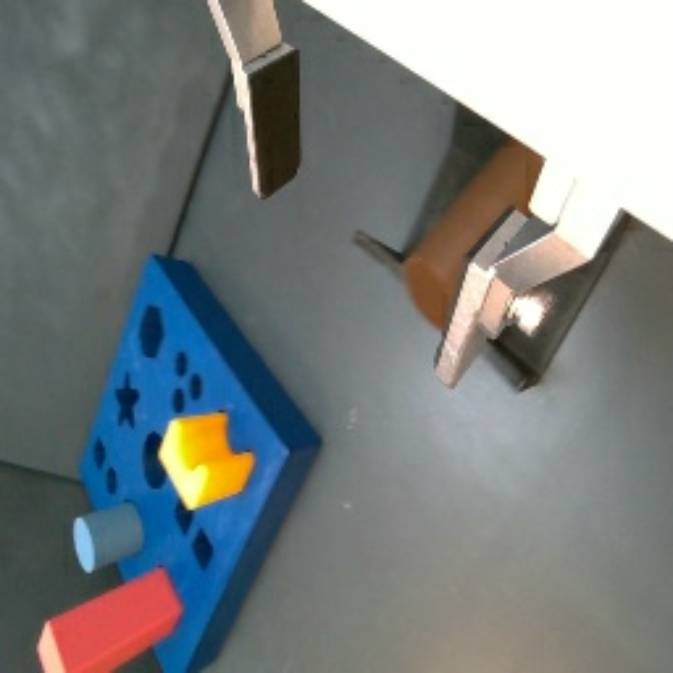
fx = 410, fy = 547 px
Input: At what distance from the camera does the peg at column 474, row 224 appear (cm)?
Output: It's 21.8 cm away.
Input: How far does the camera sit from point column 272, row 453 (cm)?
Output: Estimated at 32.7 cm.
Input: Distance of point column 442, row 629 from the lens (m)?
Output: 0.299 m or so.
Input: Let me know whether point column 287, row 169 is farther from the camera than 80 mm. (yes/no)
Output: yes
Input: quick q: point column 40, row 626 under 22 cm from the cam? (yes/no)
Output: no
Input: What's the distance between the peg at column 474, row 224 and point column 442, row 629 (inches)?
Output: Looks like 8.7 in.
